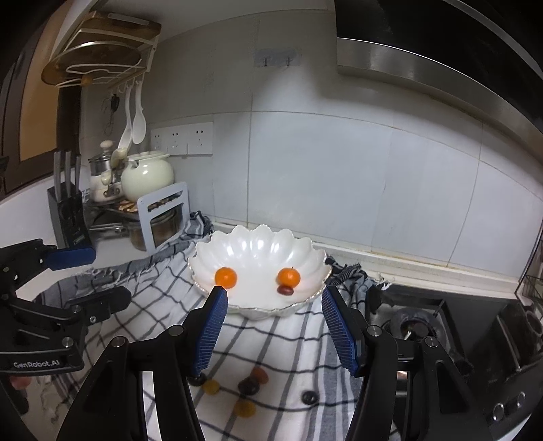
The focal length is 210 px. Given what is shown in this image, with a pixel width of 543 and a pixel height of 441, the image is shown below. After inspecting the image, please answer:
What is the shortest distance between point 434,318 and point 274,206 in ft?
1.50

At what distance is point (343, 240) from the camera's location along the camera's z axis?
1.706 ft

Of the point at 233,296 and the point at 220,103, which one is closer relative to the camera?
the point at 233,296

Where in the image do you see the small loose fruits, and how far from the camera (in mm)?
(249,385), 221 mm

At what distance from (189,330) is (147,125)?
28.65 inches

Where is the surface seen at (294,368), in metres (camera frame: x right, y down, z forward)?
(0.030, 0.201, 0.265)

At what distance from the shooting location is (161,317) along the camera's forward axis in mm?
327

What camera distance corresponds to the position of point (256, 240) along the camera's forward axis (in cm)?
52.9

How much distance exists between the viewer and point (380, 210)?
1.502 ft

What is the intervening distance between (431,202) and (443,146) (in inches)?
5.59

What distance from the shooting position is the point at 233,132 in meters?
0.48

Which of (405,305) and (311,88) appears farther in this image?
(311,88)

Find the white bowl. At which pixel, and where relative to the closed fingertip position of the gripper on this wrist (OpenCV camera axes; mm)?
[305,248], offset (74, -1, 367)

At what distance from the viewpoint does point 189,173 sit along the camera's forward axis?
0.57 m

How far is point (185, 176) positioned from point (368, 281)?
0.58 metres

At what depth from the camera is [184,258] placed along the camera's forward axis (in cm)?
49.4

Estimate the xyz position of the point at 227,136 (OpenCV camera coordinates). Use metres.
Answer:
(-0.122, -0.251, 0.493)

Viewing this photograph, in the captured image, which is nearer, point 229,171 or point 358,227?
point 358,227

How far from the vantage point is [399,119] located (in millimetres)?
353
